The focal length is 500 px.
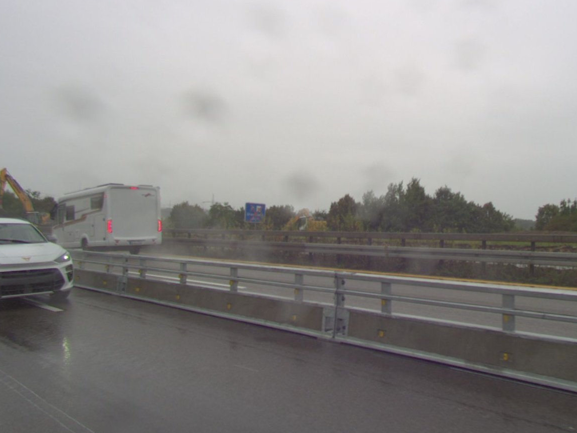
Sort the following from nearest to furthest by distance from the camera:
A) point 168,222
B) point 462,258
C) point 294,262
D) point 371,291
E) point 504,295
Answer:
point 504,295
point 371,291
point 462,258
point 294,262
point 168,222

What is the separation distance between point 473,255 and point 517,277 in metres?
1.47

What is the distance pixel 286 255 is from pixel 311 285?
682cm

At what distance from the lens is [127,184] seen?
1940 cm

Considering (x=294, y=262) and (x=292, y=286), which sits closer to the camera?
(x=292, y=286)

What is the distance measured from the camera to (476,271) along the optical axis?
43.0 feet

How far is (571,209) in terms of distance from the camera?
70.6 meters

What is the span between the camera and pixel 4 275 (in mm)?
10628

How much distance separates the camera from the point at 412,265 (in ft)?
47.3

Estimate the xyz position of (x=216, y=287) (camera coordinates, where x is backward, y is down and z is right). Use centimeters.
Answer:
(-1159, 156, -159)

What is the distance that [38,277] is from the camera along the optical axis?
1104 cm

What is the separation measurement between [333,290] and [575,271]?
6.04 metres

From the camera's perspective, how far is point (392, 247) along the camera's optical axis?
14.6m

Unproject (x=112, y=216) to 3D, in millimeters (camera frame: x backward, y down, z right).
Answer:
(-20270, -5, -6702)

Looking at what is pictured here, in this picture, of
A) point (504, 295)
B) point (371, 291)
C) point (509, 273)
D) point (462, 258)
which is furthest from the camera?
point (462, 258)

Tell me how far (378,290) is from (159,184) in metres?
12.4

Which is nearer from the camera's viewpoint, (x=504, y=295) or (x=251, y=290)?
(x=504, y=295)

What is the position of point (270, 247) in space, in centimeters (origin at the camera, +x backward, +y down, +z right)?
(-1886, 113, -61)

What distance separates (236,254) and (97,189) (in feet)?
20.5

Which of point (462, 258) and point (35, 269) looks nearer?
point (35, 269)

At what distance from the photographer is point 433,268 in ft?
44.7

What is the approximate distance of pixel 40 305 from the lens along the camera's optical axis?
35.0 feet

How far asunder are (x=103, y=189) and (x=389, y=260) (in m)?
12.2
